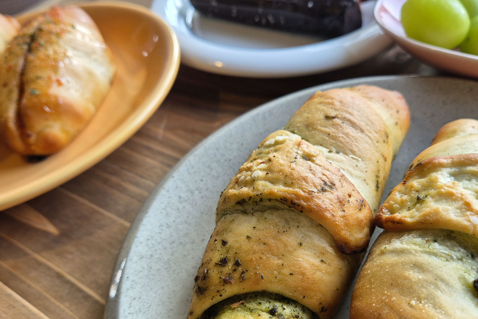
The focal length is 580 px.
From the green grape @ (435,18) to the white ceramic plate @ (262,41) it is 11.3 centimetres.
